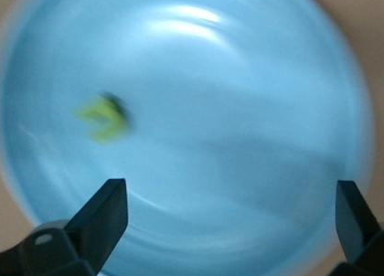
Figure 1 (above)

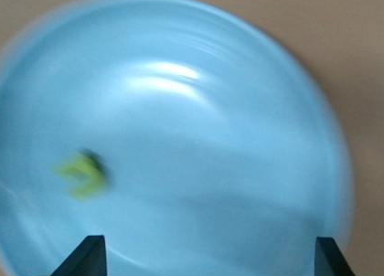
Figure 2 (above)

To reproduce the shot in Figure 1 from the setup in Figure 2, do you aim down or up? Down
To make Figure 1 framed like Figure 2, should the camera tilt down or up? Up
